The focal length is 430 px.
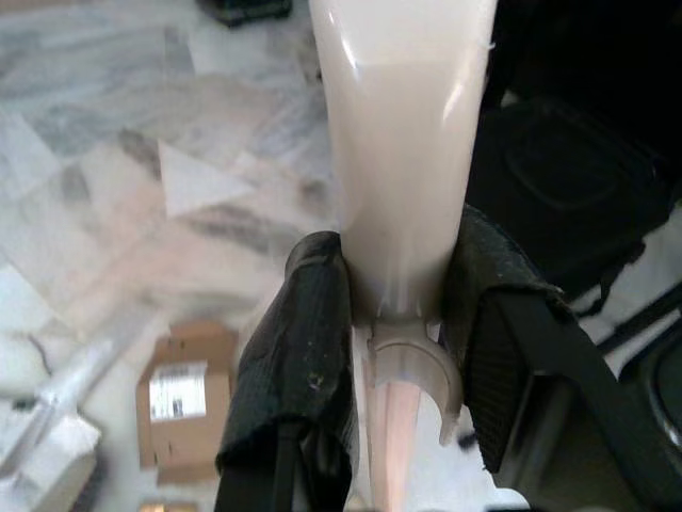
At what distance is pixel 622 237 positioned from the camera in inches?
30.81

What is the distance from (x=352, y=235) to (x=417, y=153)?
19 mm

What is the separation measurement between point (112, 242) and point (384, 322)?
969mm

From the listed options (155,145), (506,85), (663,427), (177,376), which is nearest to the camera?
(663,427)

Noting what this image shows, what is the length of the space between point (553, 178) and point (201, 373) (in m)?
0.721

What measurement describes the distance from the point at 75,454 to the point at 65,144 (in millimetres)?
744

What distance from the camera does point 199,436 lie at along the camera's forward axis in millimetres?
685

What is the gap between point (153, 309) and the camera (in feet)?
2.751

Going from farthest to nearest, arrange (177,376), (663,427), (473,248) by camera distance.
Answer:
1. (177,376)
2. (663,427)
3. (473,248)

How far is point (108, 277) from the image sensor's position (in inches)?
34.24

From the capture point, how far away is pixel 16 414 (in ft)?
2.252

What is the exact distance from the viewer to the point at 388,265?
0.074m

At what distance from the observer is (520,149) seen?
83.0 cm

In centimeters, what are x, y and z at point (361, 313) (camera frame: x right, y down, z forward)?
(0.4, 1.2, 8.2)

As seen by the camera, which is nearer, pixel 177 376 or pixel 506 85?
pixel 177 376

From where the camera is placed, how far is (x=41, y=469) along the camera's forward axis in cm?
66.4

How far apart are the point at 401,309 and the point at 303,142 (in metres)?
1.065

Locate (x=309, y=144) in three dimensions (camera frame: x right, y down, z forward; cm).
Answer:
(-8.2, -27.0, 109.8)

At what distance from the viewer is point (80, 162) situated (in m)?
1.029

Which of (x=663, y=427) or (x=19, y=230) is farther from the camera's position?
(x=19, y=230)

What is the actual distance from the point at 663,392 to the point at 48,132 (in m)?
1.310

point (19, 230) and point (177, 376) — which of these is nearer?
point (177, 376)

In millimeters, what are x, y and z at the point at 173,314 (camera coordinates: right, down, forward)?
(-327, 123, 835)
